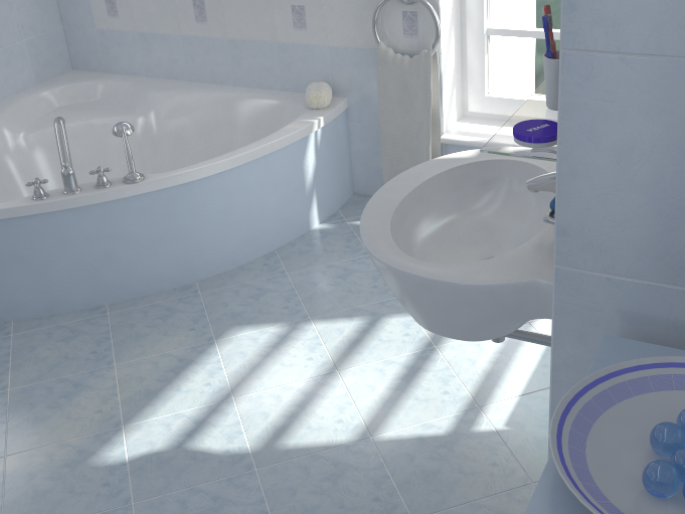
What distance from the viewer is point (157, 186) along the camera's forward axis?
10.3 feet

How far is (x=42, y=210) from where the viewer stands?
3.06 m

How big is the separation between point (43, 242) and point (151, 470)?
1029 millimetres

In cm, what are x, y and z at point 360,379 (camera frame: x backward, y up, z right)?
(-278, -38, 6)

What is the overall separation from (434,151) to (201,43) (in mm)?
1182

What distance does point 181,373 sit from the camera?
9.47ft

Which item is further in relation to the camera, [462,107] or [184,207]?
[462,107]

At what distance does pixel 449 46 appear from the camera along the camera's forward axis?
11.5 ft

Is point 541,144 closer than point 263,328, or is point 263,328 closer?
point 541,144

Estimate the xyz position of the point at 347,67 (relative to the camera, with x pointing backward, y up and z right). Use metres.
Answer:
(-3.67, 0.78, 0.02)

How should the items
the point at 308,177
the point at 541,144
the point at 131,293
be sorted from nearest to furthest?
the point at 541,144, the point at 131,293, the point at 308,177

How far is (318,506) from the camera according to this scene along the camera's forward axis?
2330 millimetres

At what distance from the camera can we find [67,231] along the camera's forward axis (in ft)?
10.3

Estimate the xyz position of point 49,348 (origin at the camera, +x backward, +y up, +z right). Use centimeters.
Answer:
(-308, -31, -100)

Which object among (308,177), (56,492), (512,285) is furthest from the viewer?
(308,177)

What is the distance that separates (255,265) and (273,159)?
41 cm

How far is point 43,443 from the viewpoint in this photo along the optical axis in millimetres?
2649

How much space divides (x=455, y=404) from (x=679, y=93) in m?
1.64

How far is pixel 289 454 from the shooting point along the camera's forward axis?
251 centimetres

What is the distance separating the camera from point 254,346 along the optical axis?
2985mm

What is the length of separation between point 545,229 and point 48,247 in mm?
1983

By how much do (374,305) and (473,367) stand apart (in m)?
0.50

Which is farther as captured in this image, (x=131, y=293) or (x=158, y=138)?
(x=158, y=138)
